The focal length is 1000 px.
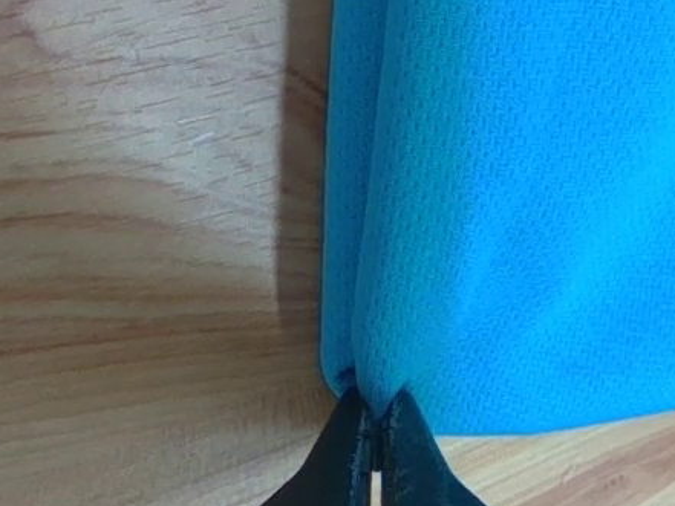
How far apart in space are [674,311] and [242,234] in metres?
0.078

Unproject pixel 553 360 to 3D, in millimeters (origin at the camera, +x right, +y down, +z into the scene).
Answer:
(34, 17, 156)

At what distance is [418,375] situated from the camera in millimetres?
145

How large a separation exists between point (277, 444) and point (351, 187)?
0.134ft

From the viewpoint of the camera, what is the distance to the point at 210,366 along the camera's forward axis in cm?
13.7

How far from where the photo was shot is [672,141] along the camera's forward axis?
15.1cm

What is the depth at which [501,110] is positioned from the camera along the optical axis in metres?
0.135

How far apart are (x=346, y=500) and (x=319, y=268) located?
4.5cm

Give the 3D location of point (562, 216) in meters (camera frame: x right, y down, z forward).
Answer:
(0.033, -0.005, 0.146)

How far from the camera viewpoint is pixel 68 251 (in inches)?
4.78

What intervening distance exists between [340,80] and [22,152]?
0.040 meters

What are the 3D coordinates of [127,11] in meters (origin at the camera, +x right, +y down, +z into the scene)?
(-0.023, -0.027, 0.114)

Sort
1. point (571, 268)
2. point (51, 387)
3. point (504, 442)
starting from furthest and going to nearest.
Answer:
point (504, 442) > point (571, 268) > point (51, 387)

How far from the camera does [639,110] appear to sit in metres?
0.146

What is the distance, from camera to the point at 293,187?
0.132 metres

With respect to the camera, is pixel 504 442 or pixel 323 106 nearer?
pixel 323 106

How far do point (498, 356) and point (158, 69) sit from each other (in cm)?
6.7

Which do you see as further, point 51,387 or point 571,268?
point 571,268

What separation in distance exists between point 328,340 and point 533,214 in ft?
0.114

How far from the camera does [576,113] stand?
141mm

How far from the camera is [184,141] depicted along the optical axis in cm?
12.3

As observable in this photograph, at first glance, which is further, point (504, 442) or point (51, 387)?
point (504, 442)

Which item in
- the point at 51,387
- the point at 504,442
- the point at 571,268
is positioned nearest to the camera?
the point at 51,387
